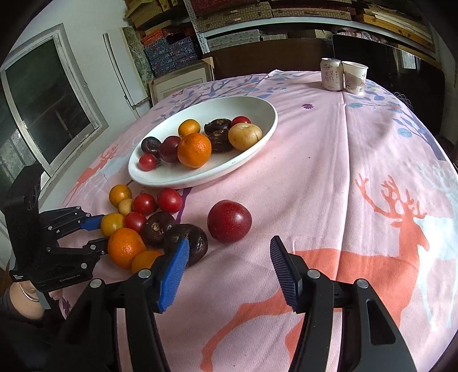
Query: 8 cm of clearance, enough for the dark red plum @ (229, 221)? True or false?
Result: True.
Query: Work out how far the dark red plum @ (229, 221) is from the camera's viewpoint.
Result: The dark red plum @ (229, 221) sits about 13.9 cm away.
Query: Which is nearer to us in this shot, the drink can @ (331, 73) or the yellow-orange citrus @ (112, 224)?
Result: The nearer one is the yellow-orange citrus.
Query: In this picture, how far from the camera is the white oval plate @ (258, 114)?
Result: It's about 27.4 cm away.
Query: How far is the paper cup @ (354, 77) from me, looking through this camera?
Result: The depth is 28.2 cm.
